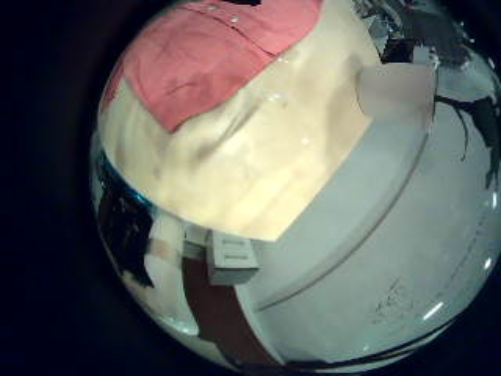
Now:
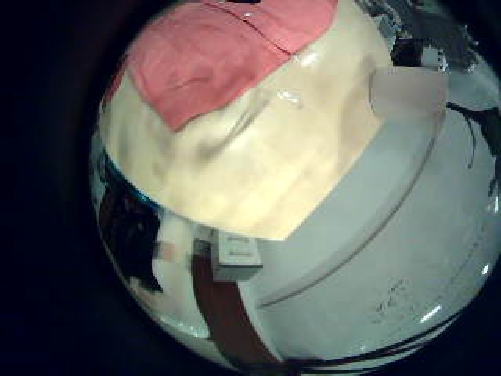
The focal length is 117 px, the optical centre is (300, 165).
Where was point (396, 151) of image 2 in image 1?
[388, 149]
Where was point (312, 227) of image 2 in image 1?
[308, 228]
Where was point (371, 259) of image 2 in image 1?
[368, 257]
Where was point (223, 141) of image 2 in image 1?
[215, 142]
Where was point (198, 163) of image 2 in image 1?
[192, 164]
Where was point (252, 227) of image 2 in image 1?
[246, 228]
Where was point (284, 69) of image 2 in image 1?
[269, 70]
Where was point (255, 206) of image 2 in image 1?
[248, 205]
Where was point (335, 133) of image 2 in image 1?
[324, 132]
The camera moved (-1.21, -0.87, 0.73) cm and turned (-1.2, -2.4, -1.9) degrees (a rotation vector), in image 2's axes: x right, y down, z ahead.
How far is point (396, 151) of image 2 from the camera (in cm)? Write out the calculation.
In image 1: (388, 149)
Lens distortion: too large to triangulate
Depth ≈ 65.8 cm
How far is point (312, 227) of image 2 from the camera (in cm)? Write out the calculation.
In image 1: (308, 228)
Lens distortion: small
Corrected for the turn = (308, 228) rotated by (1.2, 2.4, 1.9) degrees = (311, 225)
Shift in y = 225 − 227 = -2 px, too small to triangulate
Depth ≈ 80.2 cm
